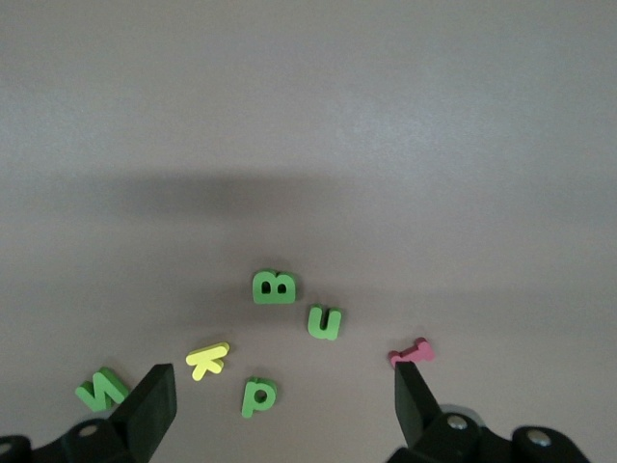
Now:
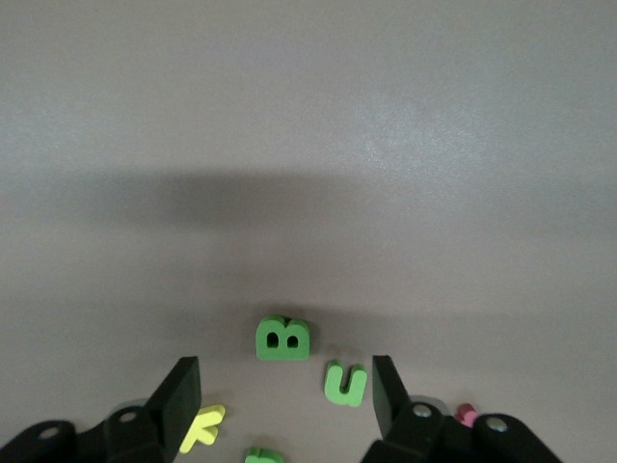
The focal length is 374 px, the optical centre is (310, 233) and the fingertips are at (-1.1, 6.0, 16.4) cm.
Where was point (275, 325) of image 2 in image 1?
[268, 276]
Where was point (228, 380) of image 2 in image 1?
[231, 321]
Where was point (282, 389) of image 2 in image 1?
[274, 327]
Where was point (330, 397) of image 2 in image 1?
[312, 333]
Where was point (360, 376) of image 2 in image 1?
[335, 315]
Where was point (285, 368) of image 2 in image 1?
[276, 310]
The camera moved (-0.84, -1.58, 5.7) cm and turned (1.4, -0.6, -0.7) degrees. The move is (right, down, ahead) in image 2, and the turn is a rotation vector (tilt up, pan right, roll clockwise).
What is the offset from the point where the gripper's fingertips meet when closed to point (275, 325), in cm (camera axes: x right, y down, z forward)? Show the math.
In image 1: (268, 276)
Lens distortion: small
Without the rotation = (268, 276) rotated by (-1.4, 0.6, 0.7) degrees = (271, 285)
Disparity in y = 285 - 325 = -40 px
Pixels from centre = 285 - 233 = 52 px
Depth = (focal length × move down - pixels from centre × move ahead) / disparity = (374 × (-1.58) - 52 × 5.7) / (-40) = (-590.92 - 296.4) / (-40) = -887.32 / (-40) = 22.2 cm
Right of the camera = (x - centre x) × depth / focal length = (275 - 310) × 22.2 / 374 = -2.1 cm
Down from the camera = (y - centre y) × depth / focal length = (325 - 233) × 22.2 / 374 = 5.5 cm
From the fingertips = (right, down, depth) - fingertips = (-2.1, 5.5, 22.2) - (-1.1, 6.0, 16.4) = (-1.0, -0.5, 5.8) cm
Between the fingers? no
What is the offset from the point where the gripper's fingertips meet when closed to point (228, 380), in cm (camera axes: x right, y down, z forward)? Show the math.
In image 1: (231, 321)
Lens distortion: small
Without the rotation = (231, 321) rotated by (-1.4, 0.6, 0.7) degrees = (233, 330)
Disparity in y = 330 - 380 = -50 px
Pixels from centre = 330 - 233 = 97 px
Depth = (focal length × move down - pixels from centre × move ahead) / disparity = (374 × (-1.58) - 97 × 5.7) / (-50) = (-590.92 - 552.9) / (-50) = -1143.82 / (-50) = 22.9 cm
Right of the camera = (x - centre x) × depth / focal length = (228 - 310) × 22.9 / 374 = -5.0 cm
Down from the camera = (y - centre y) × depth / focal length = (380 - 233) × 22.9 / 374 = 9.0 cm
From the fingertips = (right, down, depth) - fingertips = (-5.0, 9.0, 22.9) - (-1.1, 6.0, 16.4) = (-3.9, 3.0, 6.5) cm
Between the fingers? no
